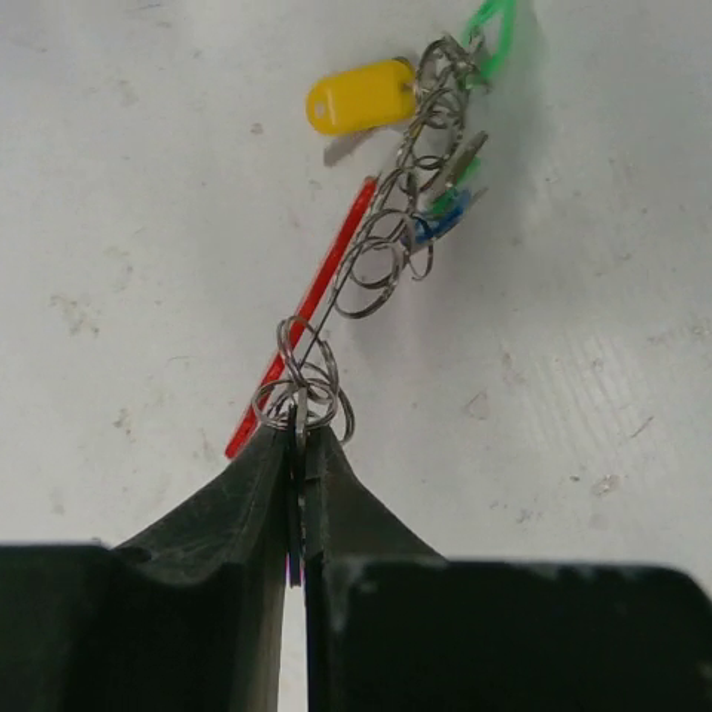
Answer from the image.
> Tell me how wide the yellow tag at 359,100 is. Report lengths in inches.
Something like 0.9 inches.
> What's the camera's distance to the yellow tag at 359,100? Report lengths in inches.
Estimated at 9.5 inches.
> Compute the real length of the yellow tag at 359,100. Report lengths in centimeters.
Roughly 4.2 centimeters.
